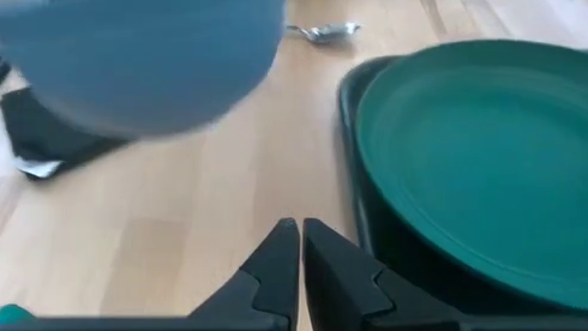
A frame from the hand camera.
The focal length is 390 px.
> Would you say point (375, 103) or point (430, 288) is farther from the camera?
point (375, 103)
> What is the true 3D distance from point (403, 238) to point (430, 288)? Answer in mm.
37 mm
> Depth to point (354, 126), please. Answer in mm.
317 mm
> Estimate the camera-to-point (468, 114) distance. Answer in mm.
347 mm
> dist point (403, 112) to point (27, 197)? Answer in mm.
314 mm
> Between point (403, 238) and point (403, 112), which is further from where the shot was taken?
point (403, 112)
